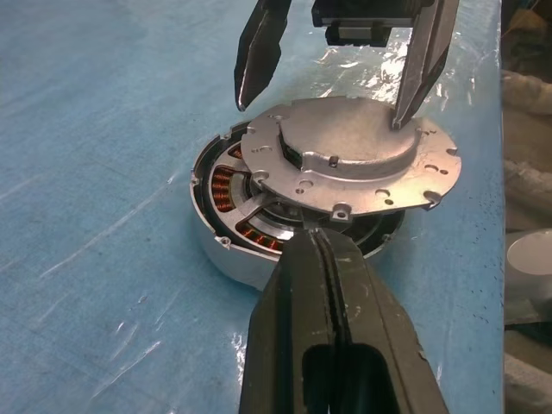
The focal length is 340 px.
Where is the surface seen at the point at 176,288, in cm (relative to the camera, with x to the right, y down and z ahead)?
(-4.4, 3.4, 14.6)

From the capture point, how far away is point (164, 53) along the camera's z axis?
289 mm

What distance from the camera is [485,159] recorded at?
0.229m

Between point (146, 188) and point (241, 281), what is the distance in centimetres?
8.1

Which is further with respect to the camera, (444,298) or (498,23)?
(498,23)

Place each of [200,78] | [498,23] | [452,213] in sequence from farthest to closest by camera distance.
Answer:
1. [498,23]
2. [200,78]
3. [452,213]

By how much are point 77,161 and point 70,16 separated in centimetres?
22.7

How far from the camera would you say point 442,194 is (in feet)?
0.414

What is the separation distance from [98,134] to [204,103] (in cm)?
7.4

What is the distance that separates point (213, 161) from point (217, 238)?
0.043 m

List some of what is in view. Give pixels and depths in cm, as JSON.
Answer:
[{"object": "housing", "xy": [225, 250], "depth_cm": 13.0}]

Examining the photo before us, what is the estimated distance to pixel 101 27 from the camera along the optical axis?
31.4 centimetres

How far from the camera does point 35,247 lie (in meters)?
0.152

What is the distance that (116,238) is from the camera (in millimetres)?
159

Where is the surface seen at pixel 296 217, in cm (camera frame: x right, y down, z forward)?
(0.6, 0.3, 12.7)

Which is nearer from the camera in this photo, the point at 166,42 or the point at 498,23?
the point at 166,42

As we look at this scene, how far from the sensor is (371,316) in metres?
0.063

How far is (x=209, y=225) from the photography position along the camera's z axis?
0.134m
